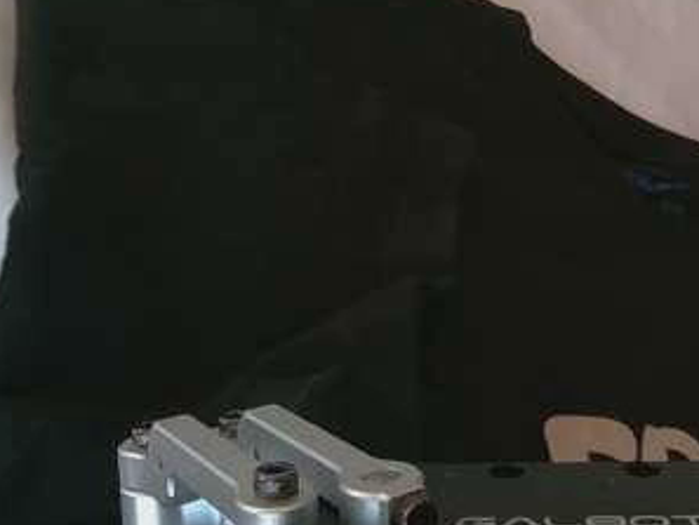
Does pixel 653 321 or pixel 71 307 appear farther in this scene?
pixel 653 321

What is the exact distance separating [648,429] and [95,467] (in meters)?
0.176

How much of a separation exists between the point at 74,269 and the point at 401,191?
110 millimetres

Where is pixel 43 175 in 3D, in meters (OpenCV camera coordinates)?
(-0.076, -0.023, 0.249)

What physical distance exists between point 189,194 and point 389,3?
0.459ft

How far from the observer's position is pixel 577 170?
1.228ft

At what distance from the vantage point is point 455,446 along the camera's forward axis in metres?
0.271

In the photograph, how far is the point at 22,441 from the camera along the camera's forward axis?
8.19 inches

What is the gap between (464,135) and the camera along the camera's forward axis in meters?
0.339

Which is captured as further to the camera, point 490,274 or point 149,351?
point 490,274

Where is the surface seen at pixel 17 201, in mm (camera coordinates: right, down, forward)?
(-80, -16, 244)

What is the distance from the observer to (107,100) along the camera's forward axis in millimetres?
278

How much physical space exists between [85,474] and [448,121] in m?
0.184

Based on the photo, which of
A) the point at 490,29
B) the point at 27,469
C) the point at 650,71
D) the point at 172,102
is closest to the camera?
the point at 27,469

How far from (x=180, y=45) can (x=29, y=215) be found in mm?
88

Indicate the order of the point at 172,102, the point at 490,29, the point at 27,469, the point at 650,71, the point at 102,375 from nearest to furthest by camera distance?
the point at 27,469 < the point at 102,375 < the point at 172,102 < the point at 490,29 < the point at 650,71

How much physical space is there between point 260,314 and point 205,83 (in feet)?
0.283

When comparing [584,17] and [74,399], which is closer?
[74,399]

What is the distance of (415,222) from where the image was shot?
299 mm

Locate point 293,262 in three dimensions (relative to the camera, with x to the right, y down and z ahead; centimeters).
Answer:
(-1.5, 0.0, 26.6)

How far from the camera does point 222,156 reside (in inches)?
10.99

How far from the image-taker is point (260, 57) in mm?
315

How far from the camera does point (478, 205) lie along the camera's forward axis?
1.054ft
